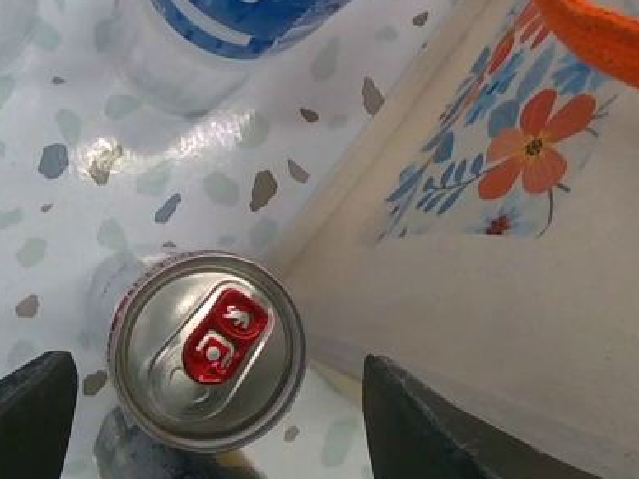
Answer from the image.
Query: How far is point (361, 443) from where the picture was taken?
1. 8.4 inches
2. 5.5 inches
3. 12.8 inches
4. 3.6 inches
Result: 3
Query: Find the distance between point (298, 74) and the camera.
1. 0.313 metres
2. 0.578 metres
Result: 1
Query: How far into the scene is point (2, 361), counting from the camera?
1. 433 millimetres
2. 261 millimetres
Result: 2
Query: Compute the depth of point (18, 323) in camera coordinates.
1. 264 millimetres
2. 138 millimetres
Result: 1
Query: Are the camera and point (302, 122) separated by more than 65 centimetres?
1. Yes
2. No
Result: 2
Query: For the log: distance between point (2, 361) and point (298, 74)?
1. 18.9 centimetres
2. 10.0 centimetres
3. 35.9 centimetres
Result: 1
